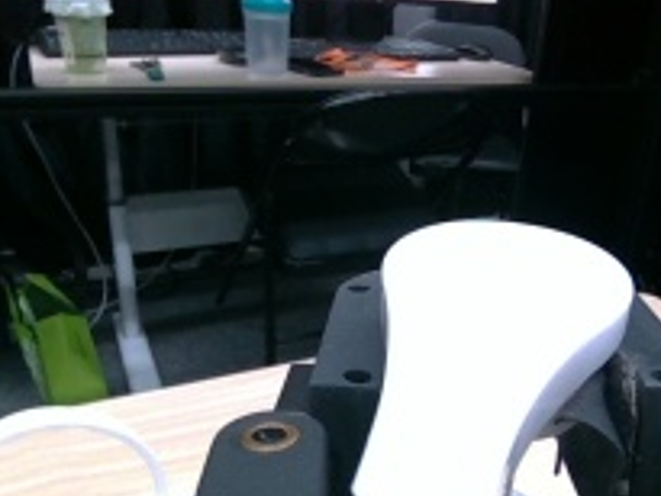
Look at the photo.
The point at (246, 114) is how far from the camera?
1.181 meters
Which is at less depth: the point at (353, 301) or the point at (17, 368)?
the point at (353, 301)
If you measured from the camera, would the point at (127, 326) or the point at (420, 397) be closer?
the point at (420, 397)
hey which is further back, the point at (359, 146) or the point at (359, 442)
the point at (359, 146)
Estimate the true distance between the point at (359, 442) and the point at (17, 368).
1.884 meters
